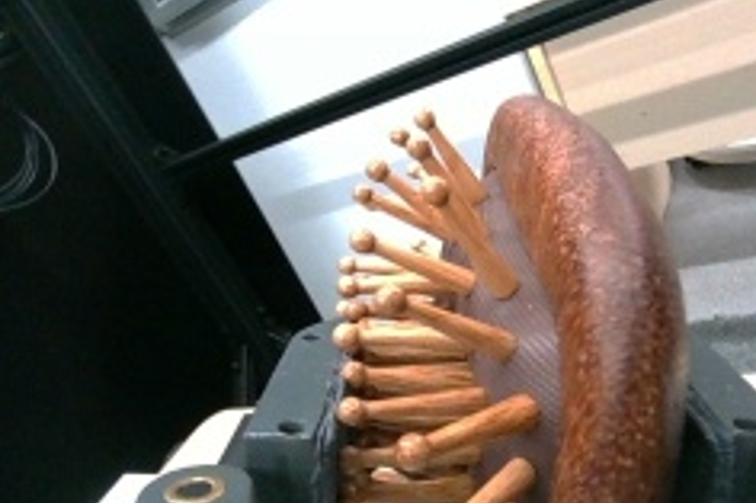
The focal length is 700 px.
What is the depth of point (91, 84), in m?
1.28
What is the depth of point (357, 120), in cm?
147.3
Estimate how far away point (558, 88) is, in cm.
130.0
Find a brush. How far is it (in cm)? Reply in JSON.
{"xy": [510, 338], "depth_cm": 9.2}
